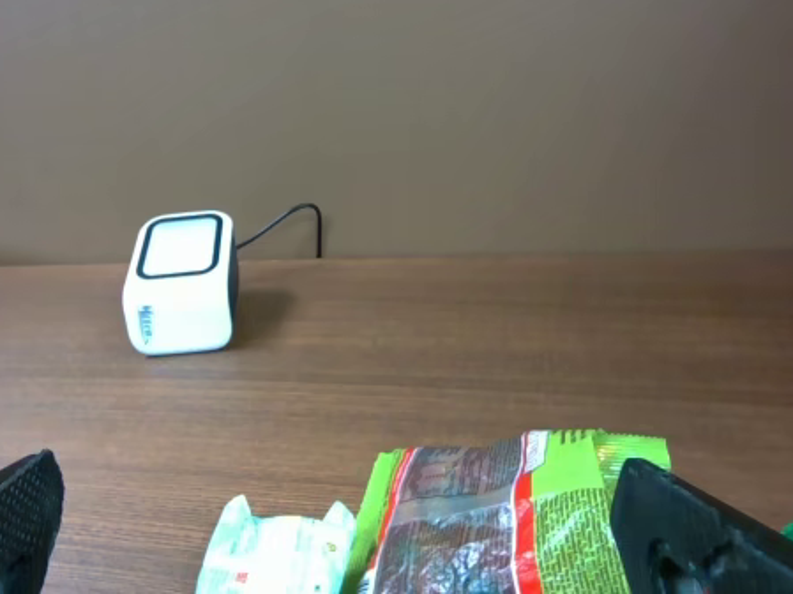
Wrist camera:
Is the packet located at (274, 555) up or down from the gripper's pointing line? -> Down.
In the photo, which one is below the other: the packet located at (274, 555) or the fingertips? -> The packet located at (274, 555).
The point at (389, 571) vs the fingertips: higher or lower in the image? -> Lower.
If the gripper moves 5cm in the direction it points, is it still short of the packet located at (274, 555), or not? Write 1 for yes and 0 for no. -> 1
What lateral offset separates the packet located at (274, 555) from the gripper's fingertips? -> Left by 3.0cm.
